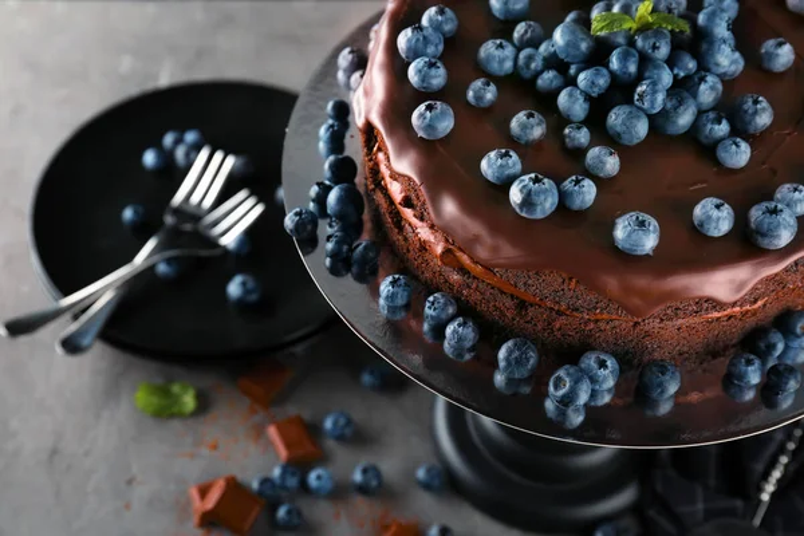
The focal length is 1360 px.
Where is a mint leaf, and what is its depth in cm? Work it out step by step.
Pixel: (166, 399)
Edge pixels: (134, 398), (197, 401)
Size in the image = sqrt((197 - 134)^2 + (401 - 398)^2) = 63 px
Physical size ≈ 3.0 cm
Depth = focal length * physical size / size in the image = 1360 * 3.0 / 63 = 64.8 cm
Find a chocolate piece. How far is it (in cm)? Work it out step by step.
Pixel: (294, 441)
Edge pixels: (272, 424), (316, 460)
Size in the image = sqrt((316 - 272)^2 + (460 - 424)^2) = 57 px
Physical size ≈ 2.7 cm
Depth = focal length * physical size / size in the image = 1360 * 2.7 / 57 = 64.4 cm
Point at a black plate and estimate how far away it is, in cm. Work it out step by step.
Pixel: (122, 181)
Edge pixels: (93, 119), (272, 347)
Size in the image = sqrt((272 - 93)^2 + (347 - 119)^2) = 290 px
Physical size ≈ 14.4 cm
Depth = focal length * physical size / size in the image = 1360 * 14.4 / 290 = 67.5 cm
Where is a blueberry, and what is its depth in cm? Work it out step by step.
Pixel: (771, 225)
Edge pixels: (748, 219), (795, 232)
Size in the image = sqrt((795 - 748)^2 + (232 - 219)^2) = 49 px
Physical size ≈ 1.7 cm
Depth = focal length * physical size / size in the image = 1360 * 1.7 / 49 = 47.2 cm
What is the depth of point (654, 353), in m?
0.52
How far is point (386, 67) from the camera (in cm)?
52.0
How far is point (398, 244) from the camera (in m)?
0.54
